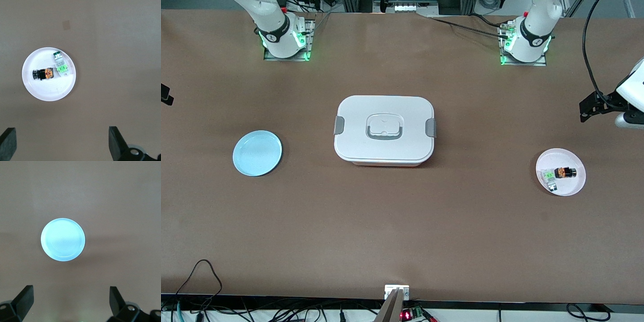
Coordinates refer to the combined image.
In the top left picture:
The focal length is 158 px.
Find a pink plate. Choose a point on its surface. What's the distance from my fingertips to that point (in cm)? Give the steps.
Where the fingertips would meet: pixel (63, 130), depth ≈ 16.4 cm
Pink plate: pixel (48, 92), depth ≈ 55.6 cm
Forward = object depth - fingertip depth = 55.6 - 16.4 = 39.2 cm
Right of the fingertips ≈ -7.7 cm
Down from the fingertips ≈ 1.5 cm
Distance = sqrt(forward^2 + right^2 + down^2) = sqrt(39.2^2 + (-7.7)^2 + 1.5^2) = 40.0 cm
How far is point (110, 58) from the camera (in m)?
0.537
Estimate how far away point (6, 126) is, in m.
0.581
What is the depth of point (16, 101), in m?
0.569
